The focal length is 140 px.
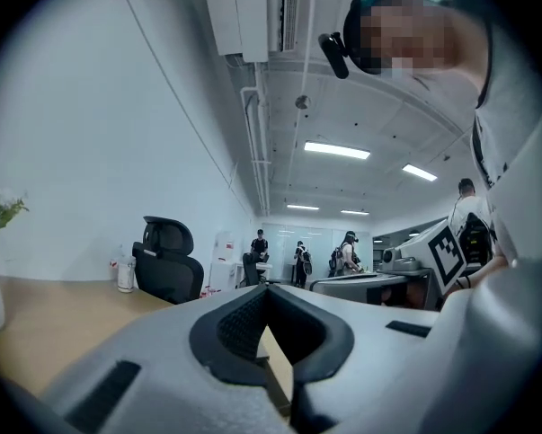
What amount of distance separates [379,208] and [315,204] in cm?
302.7

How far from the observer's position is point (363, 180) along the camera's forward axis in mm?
4162

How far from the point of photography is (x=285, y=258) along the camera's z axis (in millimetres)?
4870

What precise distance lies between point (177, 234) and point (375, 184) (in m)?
5.810

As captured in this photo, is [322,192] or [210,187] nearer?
[210,187]

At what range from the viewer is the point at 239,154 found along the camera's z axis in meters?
2.718

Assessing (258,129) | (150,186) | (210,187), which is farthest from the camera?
(258,129)

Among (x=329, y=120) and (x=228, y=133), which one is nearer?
(x=228, y=133)

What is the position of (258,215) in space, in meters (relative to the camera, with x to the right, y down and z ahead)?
(-0.498, -0.073, 5.318)

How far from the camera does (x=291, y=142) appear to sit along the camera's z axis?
121.99 inches

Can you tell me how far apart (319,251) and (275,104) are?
4.790 m

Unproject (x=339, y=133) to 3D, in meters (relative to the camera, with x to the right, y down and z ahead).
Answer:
(1.545, -1.871, 2.594)

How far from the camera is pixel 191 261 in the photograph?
517 mm

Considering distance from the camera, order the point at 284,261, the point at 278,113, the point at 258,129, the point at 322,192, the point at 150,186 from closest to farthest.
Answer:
1. the point at 150,186
2. the point at 258,129
3. the point at 278,113
4. the point at 284,261
5. the point at 322,192

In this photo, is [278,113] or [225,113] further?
[278,113]

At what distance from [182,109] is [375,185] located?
580.3cm

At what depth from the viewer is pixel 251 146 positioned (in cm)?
216.5

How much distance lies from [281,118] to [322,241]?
4357 millimetres

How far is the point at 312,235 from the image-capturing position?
511.9 cm

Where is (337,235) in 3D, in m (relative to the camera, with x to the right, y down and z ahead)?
(2.676, 0.754, 5.135)

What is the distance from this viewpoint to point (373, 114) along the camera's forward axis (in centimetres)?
191.5

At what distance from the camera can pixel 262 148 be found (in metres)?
2.208

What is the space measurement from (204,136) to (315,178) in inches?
157.67
